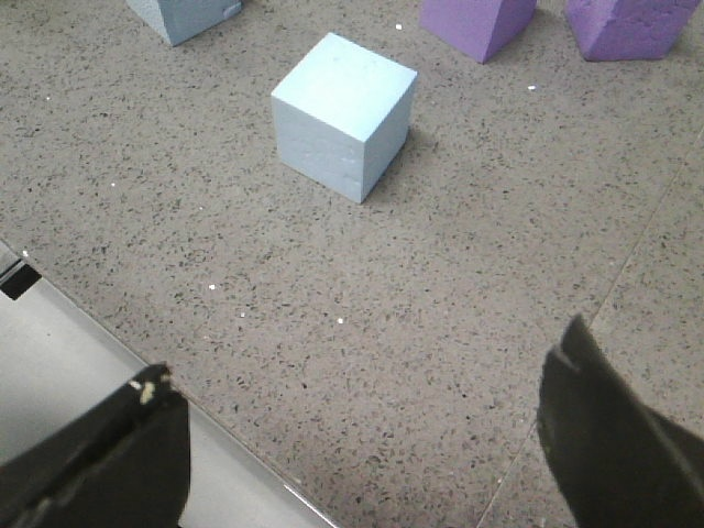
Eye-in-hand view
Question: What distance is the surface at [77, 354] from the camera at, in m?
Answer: 1.171 metres

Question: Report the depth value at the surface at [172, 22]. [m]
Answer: 0.372 metres

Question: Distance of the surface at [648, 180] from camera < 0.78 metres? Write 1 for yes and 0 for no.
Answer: 1

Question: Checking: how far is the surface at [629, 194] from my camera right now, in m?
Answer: 0.339 metres

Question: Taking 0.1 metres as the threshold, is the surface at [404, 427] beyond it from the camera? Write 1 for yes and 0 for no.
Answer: 1

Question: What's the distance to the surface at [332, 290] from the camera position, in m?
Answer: 0.300 metres

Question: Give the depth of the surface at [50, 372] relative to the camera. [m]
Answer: 1.152 metres

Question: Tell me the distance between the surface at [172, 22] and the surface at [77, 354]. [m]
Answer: 0.996 metres

